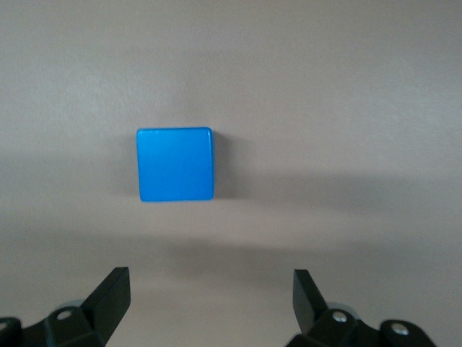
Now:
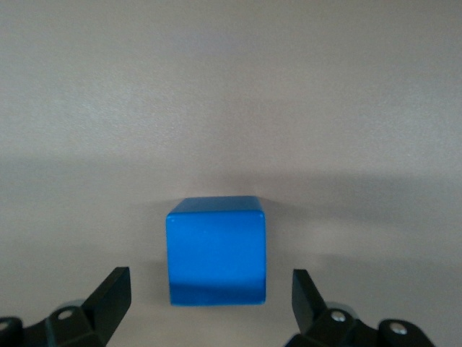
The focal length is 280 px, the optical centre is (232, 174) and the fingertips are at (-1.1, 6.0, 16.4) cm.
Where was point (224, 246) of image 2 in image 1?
[181, 155]
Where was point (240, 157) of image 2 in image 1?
[199, 98]
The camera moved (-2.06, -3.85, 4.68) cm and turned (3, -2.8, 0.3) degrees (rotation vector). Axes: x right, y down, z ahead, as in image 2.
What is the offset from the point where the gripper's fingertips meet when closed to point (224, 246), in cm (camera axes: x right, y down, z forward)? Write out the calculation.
Match in image 1: (181, 155)
Lens distortion: small
Without the rotation = (181, 155) rotated by (-3, 2.8, -0.3) degrees = (195, 170)
Shift in y = 170 − 246 = -76 px
Pixels from centre = 170 − 174 = -4 px
Depth = (focal length × move down − pixels from centre × move ahead) / shift = (280 × (-3.85) − (-4) × 4.68) / (-76) = (-1078 − (-18.72)) / (-76) = -1059.28 / (-76) = 13.9 cm
Right of the camera = (x − centre x) × depth / focal length = (224 − 232) × 13.9 / 280 = -0.4 cm
Down from the camera = (y − centre y) × depth / focal length = (246 − 174) × 13.9 / 280 = 3.6 cm
From the fingertips = (right, down, depth) − fingertips = (-0.4, 3.6, 13.9) − (-1.1, 6.0, 16.4) = (0.7, -2.4, -2.5) cm
Between the fingers? no
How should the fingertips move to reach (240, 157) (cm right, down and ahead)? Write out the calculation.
Match in image 1: (199, 98)
Lens distortion: small
Without the rotation = (199, 98) rotated by (-3, 2.8, -0.3) degrees = (213, 114)
Shift in y = 114 − 157 = -43 px
Pixels from centre = 114 − 174 = -60 px
Depth = (focal length × move down − pixels from centre × move ahead) / shift = (280 × (-3.85) − (-60) × 4.68) / (-43) = (-1078 − (-280.8)) / (-43) = -797.2 / (-43) = 18.5 cm
Right of the camera = (x − centre x) × depth / focal length = (240 − 232) × 18.5 / 280 = 0.5 cm
Down from the camera = (y − centre y) × depth / focal length = (157 − 174) × 18.5 / 280 = -1.1 cm
From the fingertips = (right, down, depth) − fingertips = (0.5, -1.1, 18.5) − (-1.1, 6.0, 16.4) = (1.6, -7.1, 2.1) cm
Between the fingers? no
